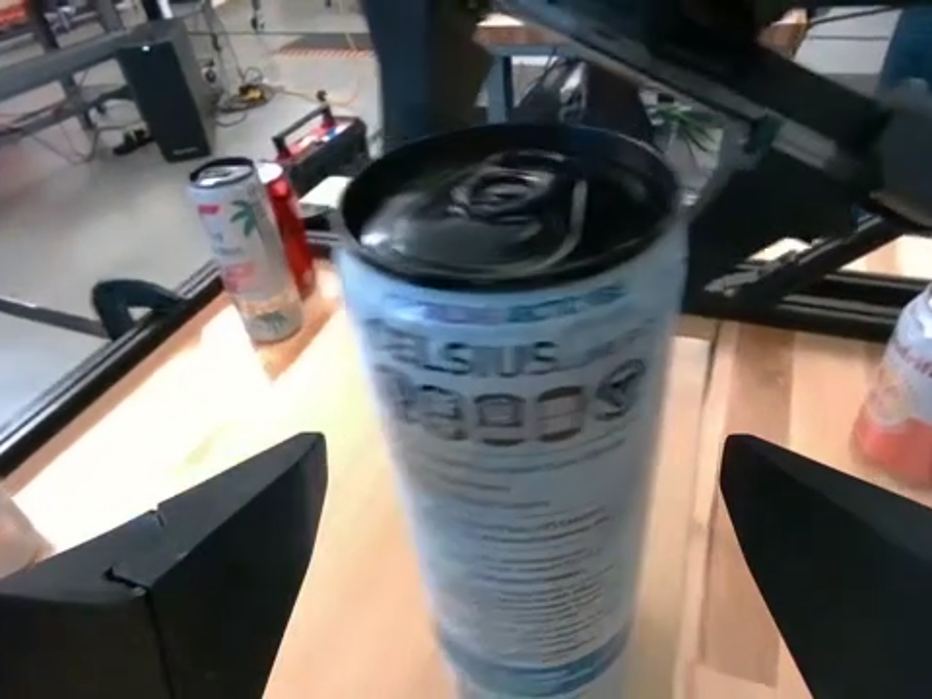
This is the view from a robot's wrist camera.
Still short of the silver can @ (226, 187) after the jaws advance 0.3 meters straight ahead? Yes or no?
=> yes
Relative to the claw's center line in the wrist camera, how far up or down is the silver can @ (226, 187)?
=> 0.012 meters up
Tell me the sideways offset of the silver can @ (226, 187) relative to the end effector.
=> 0.202 meters left
